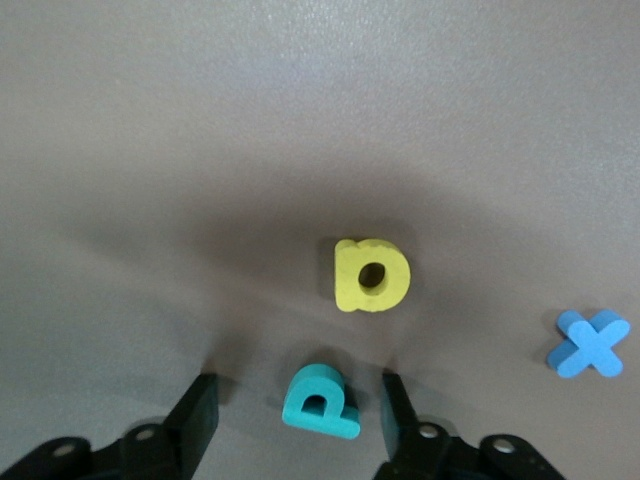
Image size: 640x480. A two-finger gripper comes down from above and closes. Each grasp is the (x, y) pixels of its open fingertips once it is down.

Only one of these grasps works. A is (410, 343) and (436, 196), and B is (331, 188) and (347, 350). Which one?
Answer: B

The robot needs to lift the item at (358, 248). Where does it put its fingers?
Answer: [[303, 294], [437, 251]]

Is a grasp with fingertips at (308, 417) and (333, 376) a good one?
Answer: No

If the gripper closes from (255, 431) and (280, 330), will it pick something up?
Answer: No

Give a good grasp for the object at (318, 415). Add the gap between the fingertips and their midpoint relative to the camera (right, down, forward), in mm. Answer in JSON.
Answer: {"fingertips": [[310, 442], [345, 346]], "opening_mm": 48, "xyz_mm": [2, 60, 151]}

